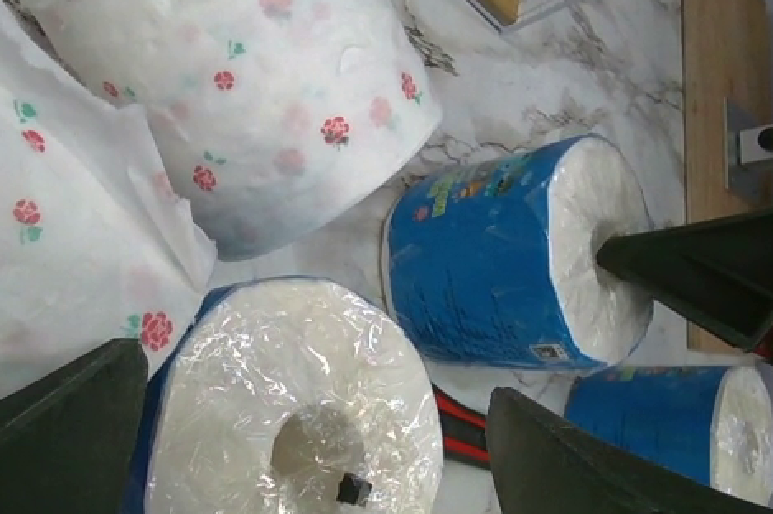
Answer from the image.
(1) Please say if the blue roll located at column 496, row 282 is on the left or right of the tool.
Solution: right
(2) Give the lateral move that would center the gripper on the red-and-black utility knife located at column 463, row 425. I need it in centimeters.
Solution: right by 8.3
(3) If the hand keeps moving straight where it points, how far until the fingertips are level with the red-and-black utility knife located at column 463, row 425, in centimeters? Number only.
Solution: 11.1
